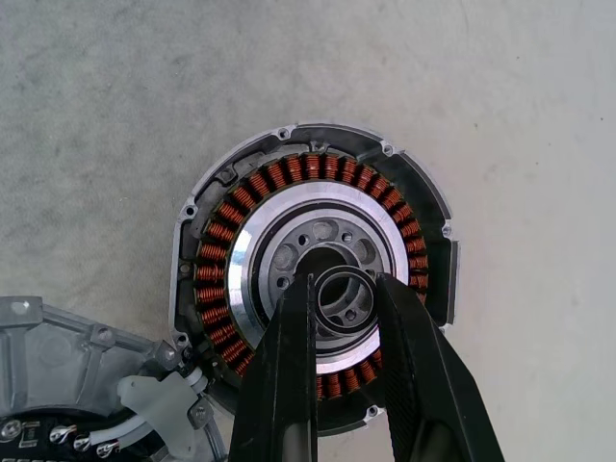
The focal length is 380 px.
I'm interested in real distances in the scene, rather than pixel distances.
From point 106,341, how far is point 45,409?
2.1 cm

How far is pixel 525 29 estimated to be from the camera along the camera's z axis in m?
0.180

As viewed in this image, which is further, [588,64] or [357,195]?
[588,64]

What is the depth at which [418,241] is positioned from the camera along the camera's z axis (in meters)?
0.123

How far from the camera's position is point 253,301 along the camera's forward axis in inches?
4.23

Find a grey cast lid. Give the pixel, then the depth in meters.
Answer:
[59, 366], 0.099 meters

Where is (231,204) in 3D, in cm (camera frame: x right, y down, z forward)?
(-2.1, -0.7, 10.8)

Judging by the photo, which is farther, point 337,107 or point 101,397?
point 337,107

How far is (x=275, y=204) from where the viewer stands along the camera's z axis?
11.0 centimetres

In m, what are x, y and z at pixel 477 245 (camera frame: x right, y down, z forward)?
(0.077, 0.007, 0.166)

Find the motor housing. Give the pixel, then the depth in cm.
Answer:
(308, 172), 11.5 cm

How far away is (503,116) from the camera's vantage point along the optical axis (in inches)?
6.82

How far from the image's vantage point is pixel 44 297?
10.8 centimetres

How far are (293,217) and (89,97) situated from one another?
7.2cm

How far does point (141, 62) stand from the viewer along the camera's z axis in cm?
11.9

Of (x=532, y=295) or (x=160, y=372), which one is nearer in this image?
(x=160, y=372)

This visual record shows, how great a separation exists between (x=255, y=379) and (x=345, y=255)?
0.059 meters

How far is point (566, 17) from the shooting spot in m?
0.192

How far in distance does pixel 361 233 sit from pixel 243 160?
42 mm
